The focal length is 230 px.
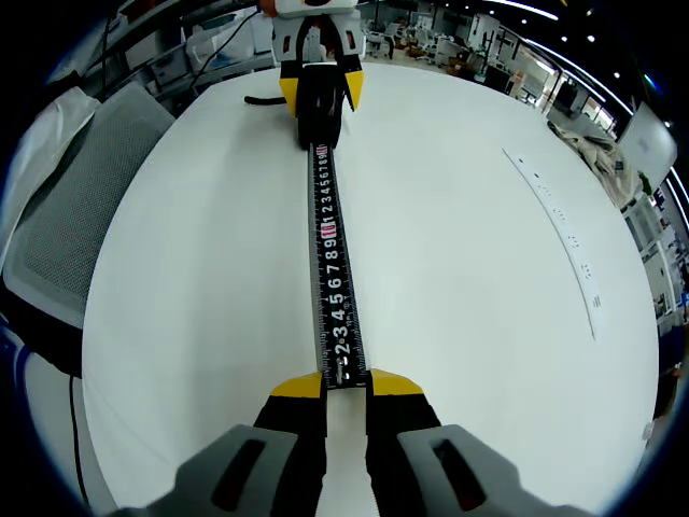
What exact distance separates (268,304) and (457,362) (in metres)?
0.132

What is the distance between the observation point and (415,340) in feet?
0.449

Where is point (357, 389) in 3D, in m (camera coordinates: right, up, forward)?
(0.006, -0.073, 0.122)

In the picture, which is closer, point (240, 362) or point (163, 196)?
point (240, 362)

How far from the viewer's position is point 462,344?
0.445ft

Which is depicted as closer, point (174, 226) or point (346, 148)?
point (174, 226)

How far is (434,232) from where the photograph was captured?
17.5cm

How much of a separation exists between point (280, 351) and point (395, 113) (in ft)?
1.066

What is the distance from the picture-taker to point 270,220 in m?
0.174

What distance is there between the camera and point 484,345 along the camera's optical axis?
0.135m

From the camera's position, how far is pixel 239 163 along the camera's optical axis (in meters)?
0.208

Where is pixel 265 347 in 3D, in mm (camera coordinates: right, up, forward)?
(-53, -51, 131)

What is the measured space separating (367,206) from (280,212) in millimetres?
72

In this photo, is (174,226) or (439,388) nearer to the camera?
(439,388)

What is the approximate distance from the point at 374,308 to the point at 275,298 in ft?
0.215

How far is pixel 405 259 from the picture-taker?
0.163m

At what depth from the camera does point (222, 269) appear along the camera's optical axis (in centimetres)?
15.3

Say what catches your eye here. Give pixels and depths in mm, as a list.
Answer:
- blade (328, 260): 146 mm
- case (320, 108): 174 mm
